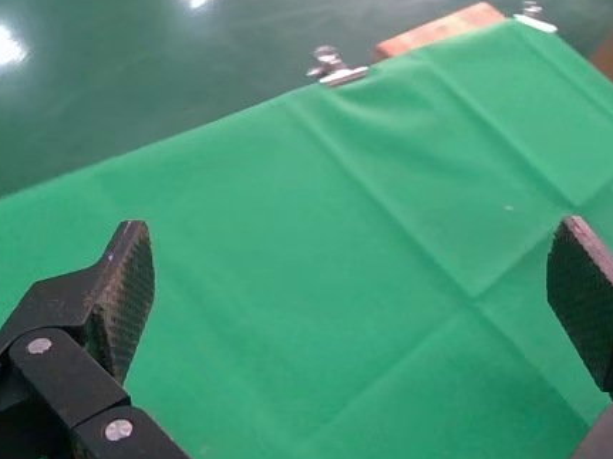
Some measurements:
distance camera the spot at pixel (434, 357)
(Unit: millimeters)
Approximately 619 millimeters.
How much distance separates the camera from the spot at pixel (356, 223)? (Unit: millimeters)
Approximately 669 millimeters.
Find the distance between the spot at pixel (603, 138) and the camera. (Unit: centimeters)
Approximately 95.4 centimeters.
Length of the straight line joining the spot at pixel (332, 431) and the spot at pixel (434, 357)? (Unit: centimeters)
Approximately 13.8 centimeters.
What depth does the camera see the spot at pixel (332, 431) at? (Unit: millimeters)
Approximately 544 millimeters.
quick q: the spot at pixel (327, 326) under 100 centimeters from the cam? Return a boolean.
True
